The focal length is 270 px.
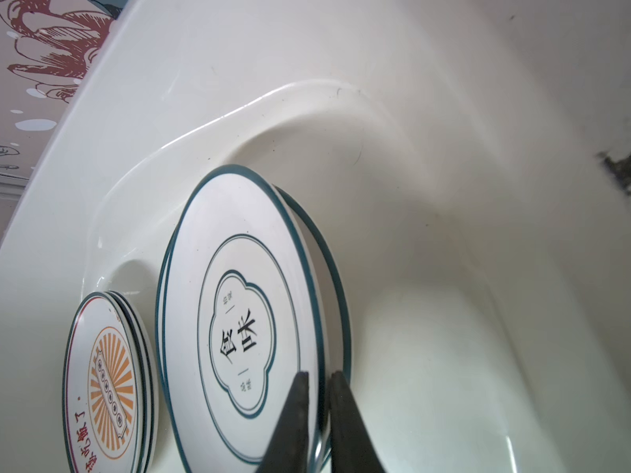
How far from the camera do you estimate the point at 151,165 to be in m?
0.200

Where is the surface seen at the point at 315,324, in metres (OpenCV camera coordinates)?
(0.000, 0.034, 0.110)

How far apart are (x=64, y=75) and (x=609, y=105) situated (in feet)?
1.619

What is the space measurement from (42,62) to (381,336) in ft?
1.494

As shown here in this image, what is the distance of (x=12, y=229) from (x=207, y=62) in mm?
237

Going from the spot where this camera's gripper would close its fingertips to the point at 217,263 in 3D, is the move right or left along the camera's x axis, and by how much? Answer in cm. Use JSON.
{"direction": "left", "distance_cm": 6.5}

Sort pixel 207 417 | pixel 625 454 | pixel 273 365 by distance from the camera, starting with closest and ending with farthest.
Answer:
pixel 625 454, pixel 273 365, pixel 207 417

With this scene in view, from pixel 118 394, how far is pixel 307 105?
0.293m

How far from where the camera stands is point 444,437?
11.3 cm

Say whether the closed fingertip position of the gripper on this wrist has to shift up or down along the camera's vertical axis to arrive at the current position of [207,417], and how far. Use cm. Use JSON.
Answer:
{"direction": "down", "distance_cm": 6.5}

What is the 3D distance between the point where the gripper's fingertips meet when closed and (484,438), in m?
0.072

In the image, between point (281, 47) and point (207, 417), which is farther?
point (207, 417)

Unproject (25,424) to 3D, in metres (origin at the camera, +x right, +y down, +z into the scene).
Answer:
(-0.300, 0.182, 0.282)

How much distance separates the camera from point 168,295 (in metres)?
0.213

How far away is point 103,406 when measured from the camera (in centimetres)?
26.9

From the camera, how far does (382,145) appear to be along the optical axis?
129 mm

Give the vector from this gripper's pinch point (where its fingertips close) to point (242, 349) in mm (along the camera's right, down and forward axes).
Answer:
(-43, 14, 64)

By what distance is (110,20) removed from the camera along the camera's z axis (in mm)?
265

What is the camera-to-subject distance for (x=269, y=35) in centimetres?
12.3

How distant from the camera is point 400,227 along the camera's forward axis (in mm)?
128

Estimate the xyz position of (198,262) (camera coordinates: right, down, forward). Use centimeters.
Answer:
(-8.3, 1.7, 19.1)

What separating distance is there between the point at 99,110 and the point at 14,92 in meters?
0.345

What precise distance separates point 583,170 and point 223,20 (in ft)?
0.510

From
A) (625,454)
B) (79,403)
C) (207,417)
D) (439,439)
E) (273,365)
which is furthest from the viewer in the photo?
(79,403)

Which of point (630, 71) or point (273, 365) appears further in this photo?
point (273, 365)

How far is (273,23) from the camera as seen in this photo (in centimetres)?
11.9

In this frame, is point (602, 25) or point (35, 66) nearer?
point (602, 25)
